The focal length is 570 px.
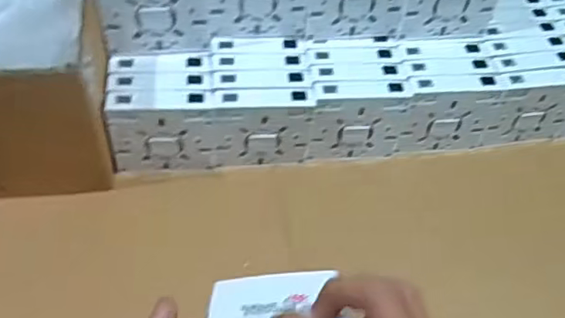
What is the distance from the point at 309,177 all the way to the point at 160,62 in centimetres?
17.1

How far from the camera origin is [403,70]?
1.682ft

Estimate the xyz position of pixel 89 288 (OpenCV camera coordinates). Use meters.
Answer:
(-0.143, 0.096, 0.423)

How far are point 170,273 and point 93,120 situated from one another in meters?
0.134

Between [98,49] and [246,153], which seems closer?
[98,49]

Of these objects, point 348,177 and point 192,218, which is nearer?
point 192,218

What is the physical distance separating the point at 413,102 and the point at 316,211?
0.426 ft

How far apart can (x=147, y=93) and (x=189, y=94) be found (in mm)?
35

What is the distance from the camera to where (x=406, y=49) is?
530 mm

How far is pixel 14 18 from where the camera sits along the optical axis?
0.408m

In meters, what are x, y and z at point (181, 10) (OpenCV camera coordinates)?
(-0.083, -0.122, 0.466)

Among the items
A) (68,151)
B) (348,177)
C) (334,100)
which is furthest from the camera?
(348,177)

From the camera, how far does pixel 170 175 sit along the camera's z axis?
20.84 inches

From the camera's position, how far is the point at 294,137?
510 millimetres

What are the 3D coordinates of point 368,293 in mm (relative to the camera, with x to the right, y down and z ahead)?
(44, 68, 288)

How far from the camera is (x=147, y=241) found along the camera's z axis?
46.2cm

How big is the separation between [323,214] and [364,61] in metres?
0.144

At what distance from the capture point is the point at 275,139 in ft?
1.678

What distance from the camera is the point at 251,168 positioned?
0.535 metres

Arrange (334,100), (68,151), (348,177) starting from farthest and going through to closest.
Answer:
(348,177)
(334,100)
(68,151)

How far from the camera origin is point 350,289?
29.4 centimetres

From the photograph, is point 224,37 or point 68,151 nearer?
point 68,151

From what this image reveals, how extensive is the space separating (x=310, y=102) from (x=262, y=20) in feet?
0.296
